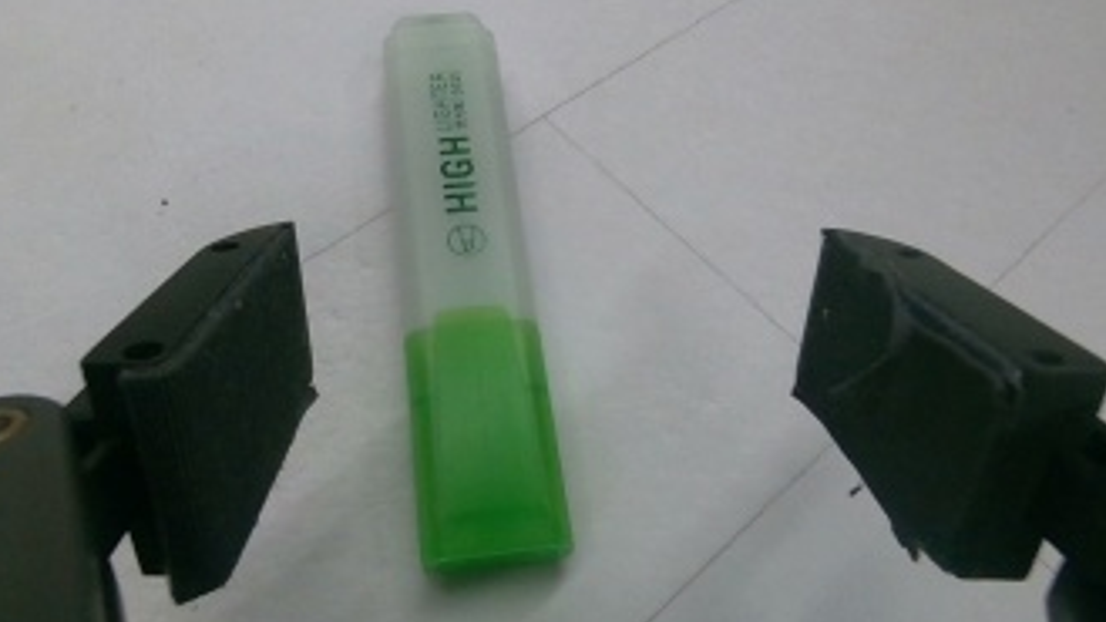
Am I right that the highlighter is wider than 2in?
no
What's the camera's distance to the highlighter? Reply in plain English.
Estimated at 5.2in.
